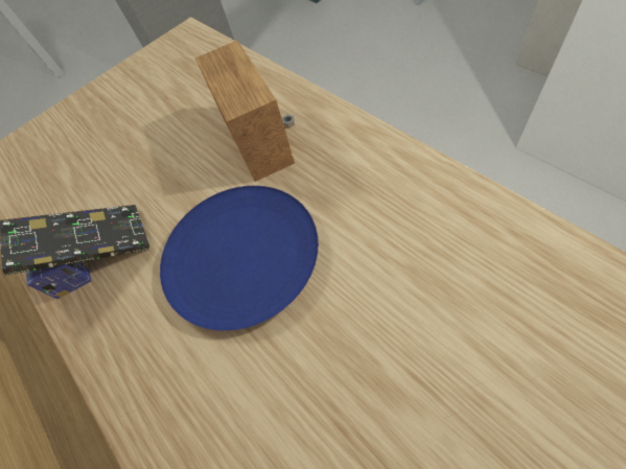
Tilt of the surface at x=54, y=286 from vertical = 0°
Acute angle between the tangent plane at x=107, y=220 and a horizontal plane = 29°
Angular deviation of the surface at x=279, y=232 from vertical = 90°
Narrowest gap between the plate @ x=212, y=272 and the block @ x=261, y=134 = 2 centimeters
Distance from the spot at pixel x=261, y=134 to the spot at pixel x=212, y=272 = 20 centimeters
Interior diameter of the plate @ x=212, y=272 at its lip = 21 centimeters
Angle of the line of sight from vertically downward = 33°
